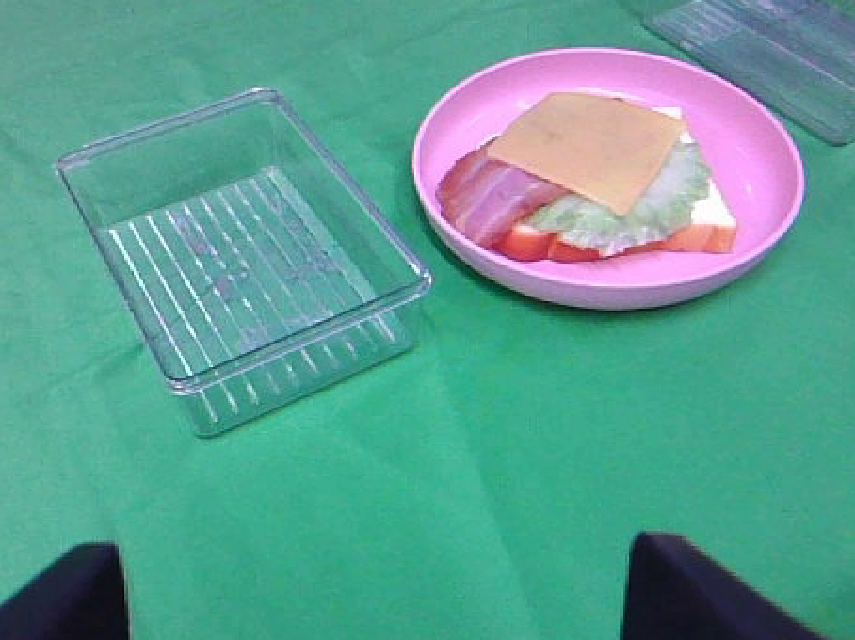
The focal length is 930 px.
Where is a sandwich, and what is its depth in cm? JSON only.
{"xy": [594, 176], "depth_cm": 50.3}
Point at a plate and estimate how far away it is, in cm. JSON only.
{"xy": [754, 157], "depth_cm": 53.3}
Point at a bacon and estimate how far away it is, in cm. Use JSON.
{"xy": [484, 194], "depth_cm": 50.4}
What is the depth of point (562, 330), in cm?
47.5
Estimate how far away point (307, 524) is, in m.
0.407
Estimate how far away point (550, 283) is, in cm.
46.3
